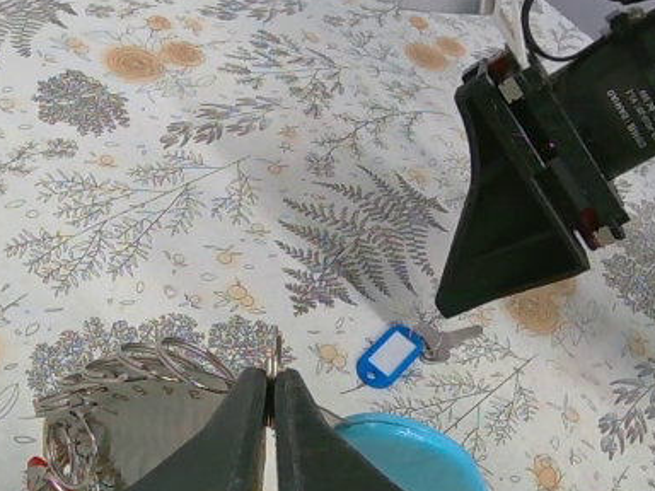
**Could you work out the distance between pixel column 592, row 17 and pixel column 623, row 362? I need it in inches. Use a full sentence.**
The distance from pixel column 592, row 17 to pixel column 623, row 362 is 19.1in.

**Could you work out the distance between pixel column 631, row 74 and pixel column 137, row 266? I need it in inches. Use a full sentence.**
The distance from pixel column 631, row 74 to pixel column 137, row 266 is 9.8in.

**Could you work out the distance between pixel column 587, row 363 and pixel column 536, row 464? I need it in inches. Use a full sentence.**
The distance from pixel column 587, row 363 to pixel column 536, row 464 is 3.6in.

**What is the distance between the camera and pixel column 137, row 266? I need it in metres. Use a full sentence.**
Relative to the camera, pixel column 137, row 266 sits at a depth of 0.351m.

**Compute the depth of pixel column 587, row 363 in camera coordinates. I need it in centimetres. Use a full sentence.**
Looking through the camera, pixel column 587, row 363 is about 41.6cm away.

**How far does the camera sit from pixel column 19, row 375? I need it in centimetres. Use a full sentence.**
Pixel column 19, row 375 is at a depth of 29.0cm.

